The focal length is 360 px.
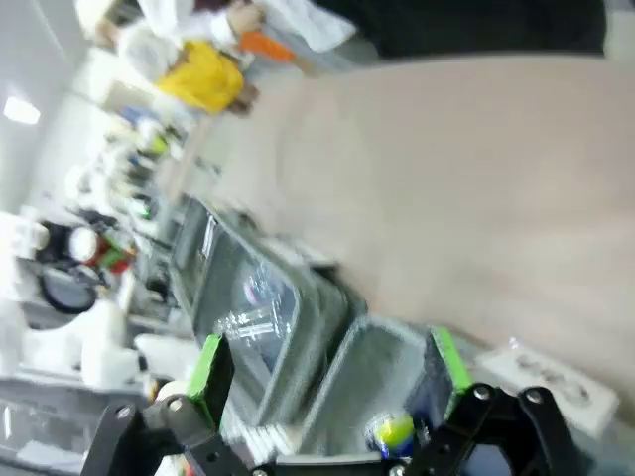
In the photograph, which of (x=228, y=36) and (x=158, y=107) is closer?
(x=228, y=36)

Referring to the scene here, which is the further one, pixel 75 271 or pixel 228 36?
pixel 228 36

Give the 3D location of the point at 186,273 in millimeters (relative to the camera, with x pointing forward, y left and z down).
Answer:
(907, 350, 74)

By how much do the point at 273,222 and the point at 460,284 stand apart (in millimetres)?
424

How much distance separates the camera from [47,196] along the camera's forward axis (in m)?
4.334

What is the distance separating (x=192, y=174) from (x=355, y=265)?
6.534 feet

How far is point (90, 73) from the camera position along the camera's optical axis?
431.7 centimetres

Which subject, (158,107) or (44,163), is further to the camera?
(158,107)

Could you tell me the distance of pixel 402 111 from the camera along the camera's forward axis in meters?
0.489

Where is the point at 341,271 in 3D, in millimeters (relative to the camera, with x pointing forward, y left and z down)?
(493, -32, 36)

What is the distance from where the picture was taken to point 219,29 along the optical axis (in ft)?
2.824

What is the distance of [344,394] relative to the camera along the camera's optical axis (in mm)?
345

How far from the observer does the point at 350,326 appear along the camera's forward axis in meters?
0.433

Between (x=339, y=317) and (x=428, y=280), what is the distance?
112mm

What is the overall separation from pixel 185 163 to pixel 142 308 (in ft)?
3.451

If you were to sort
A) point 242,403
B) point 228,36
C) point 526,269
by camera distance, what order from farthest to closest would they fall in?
point 228,36, point 242,403, point 526,269

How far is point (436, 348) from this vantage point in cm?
12.5

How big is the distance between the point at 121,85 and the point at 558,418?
19.953 feet

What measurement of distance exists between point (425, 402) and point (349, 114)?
1.543 feet

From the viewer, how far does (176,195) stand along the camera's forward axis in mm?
2179

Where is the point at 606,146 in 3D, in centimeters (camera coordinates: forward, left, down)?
(24.7, -26.5, -9.1)

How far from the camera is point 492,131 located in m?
0.359

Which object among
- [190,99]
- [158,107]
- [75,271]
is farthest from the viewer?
[158,107]
